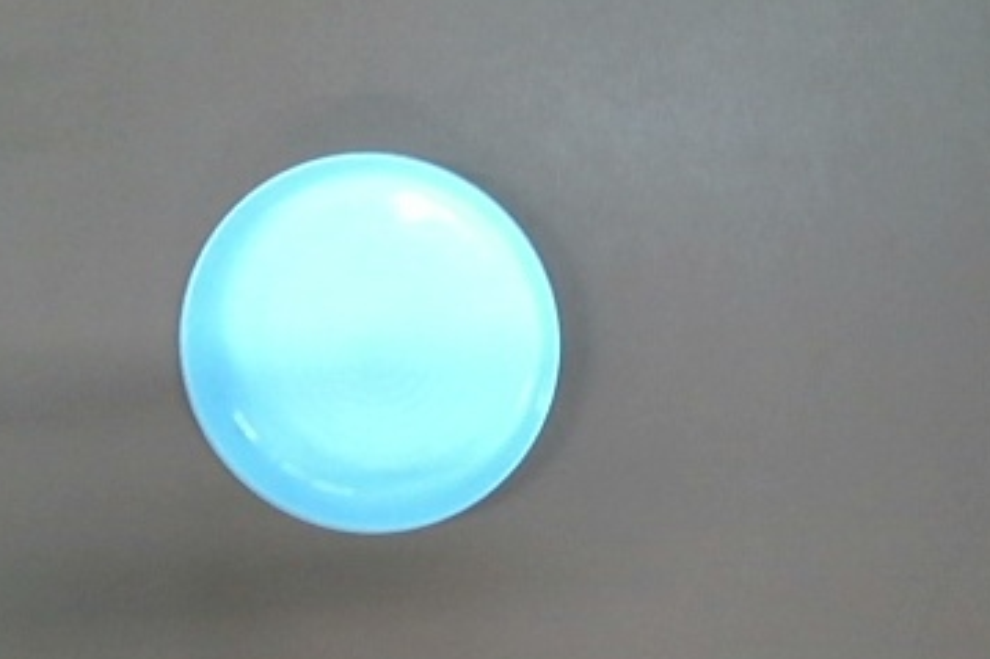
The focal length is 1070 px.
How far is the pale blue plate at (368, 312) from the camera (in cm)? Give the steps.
Actual span ≈ 18.5 cm
Edges: (180, 343), (558, 343)
Apparent span = 558 - 180 = 378 px
Distance from the camera = focal length · actual span / apparent span = 1070 · 18.5 / 378 = 52.4 cm
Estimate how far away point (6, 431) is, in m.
0.54
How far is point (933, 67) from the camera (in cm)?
50.9
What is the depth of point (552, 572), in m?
0.57
